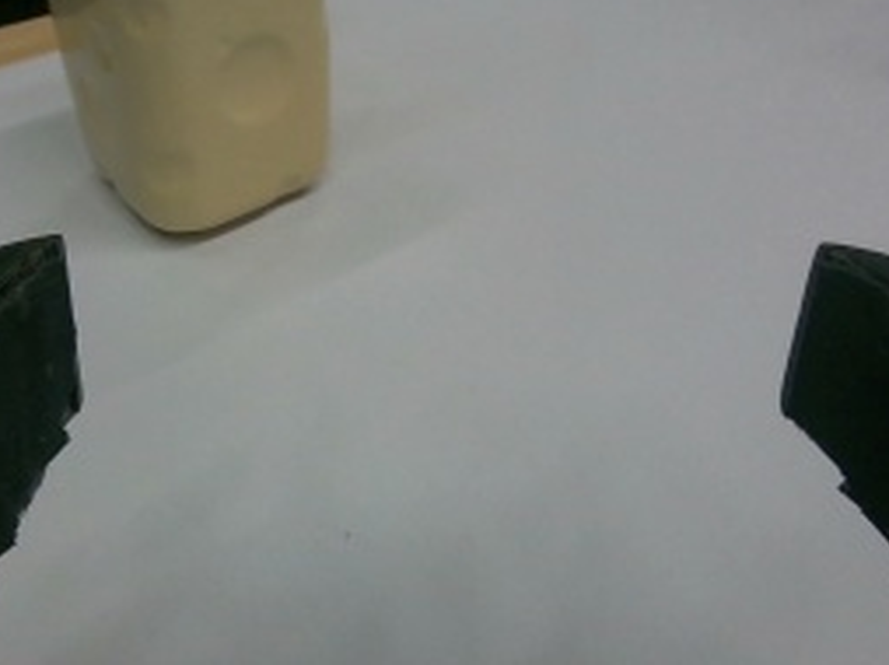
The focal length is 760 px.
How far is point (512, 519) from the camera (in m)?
0.210
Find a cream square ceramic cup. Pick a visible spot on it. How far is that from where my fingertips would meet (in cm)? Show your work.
Where the fingertips would meet: at (425, 296), depth ~ 11.4 cm
Cream square ceramic cup: at (194, 29), depth ~ 23.9 cm
Forward = object depth - fingertip depth = 23.9 - 11.4 = 12.5 cm
Right of the fingertips ~ -6.2 cm
Down from the fingertips ~ -7.6 cm
Distance = sqrt(forward**2 + right**2 + down**2) = sqrt(12.5**2 + (-6.2)**2 + (-7.6)**2) = 15.9 cm
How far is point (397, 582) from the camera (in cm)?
19.6
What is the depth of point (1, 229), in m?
0.302
